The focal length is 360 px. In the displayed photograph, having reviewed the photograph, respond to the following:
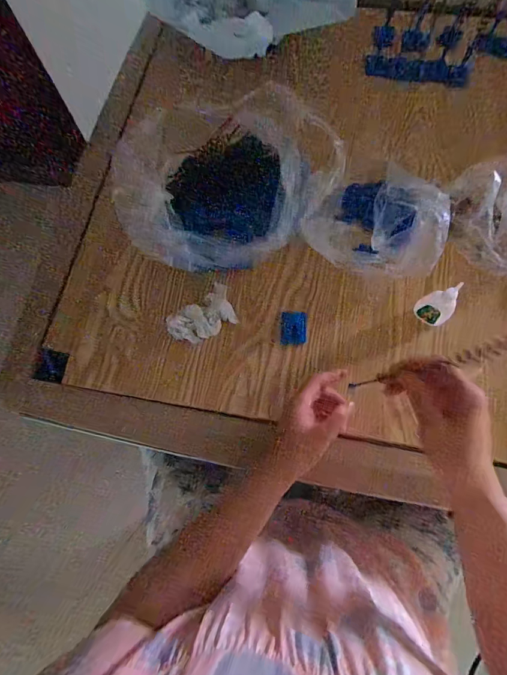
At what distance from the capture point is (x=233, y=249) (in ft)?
1.647

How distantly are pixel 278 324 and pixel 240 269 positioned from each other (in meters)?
0.095

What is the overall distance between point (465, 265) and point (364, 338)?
0.182 meters

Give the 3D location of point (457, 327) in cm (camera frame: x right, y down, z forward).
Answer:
(28.0, -1.5, 48.8)

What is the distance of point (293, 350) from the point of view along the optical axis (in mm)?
480

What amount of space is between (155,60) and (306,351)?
0.449 meters

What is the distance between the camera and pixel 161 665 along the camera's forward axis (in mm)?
268

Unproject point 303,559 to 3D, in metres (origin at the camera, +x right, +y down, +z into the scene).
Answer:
(0.062, 0.271, 0.437)

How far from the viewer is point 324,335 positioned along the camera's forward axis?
48.8 cm

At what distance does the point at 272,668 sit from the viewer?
26.2 centimetres

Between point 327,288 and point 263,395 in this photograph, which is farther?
point 327,288

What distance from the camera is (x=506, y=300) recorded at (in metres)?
0.486

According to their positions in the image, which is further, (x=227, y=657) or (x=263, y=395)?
(x=263, y=395)

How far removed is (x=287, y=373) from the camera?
1.543 ft

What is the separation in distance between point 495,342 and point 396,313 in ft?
0.440

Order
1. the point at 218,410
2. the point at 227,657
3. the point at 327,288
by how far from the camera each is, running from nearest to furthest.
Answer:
the point at 227,657 → the point at 218,410 → the point at 327,288

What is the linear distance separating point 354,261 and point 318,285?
0.204 ft

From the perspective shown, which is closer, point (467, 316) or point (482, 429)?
point (482, 429)

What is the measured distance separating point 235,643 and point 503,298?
50.6cm

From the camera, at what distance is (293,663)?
0.268 m

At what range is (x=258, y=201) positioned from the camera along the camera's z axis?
0.507m

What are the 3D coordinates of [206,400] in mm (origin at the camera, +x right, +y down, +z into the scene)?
(-60, 81, 465)

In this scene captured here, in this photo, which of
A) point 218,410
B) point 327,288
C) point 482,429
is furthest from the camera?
point 327,288
